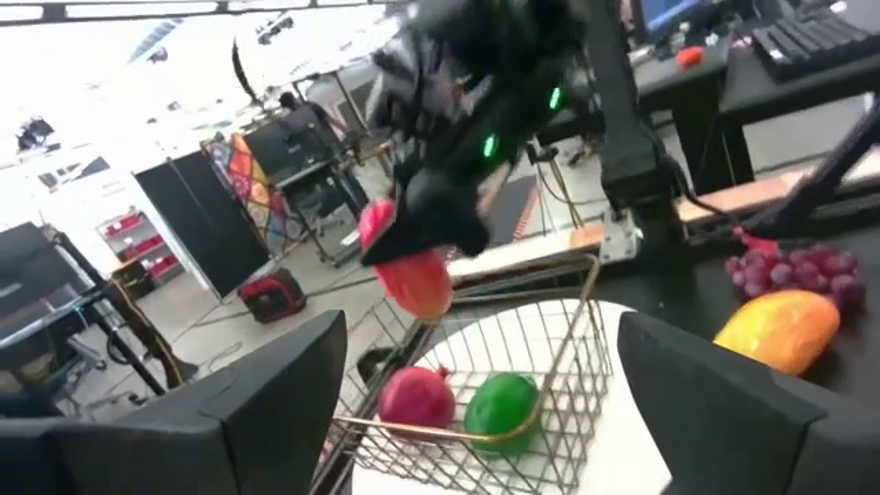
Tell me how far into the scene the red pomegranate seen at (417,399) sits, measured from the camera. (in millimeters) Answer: approximately 446 mm
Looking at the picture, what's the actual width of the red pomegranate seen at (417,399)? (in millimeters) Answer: approximately 75 mm
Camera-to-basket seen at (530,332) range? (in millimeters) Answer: approximately 566 mm
